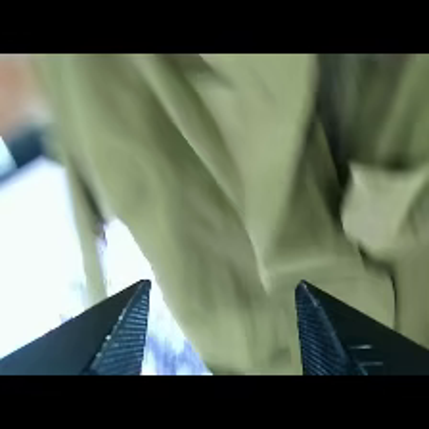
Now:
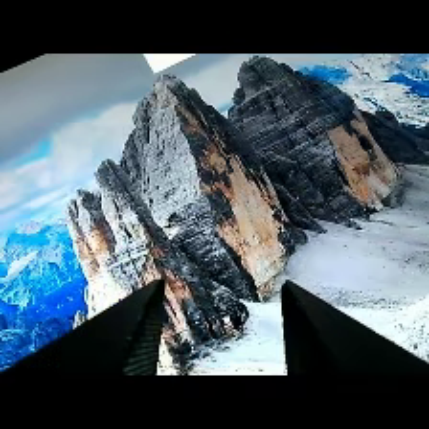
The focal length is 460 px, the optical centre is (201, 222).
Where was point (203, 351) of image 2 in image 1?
out of view
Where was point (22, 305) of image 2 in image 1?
out of view
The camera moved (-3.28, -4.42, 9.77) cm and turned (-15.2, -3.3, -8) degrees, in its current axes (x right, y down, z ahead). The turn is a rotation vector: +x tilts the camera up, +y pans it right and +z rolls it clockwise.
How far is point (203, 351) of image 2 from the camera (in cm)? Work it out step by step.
Match in image 1: out of view, so can't triangulate
Depth ≈ 55.3 cm
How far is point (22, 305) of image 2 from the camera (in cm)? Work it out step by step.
Match in image 1: out of view, so can't triangulate
Depth ≈ 61.8 cm
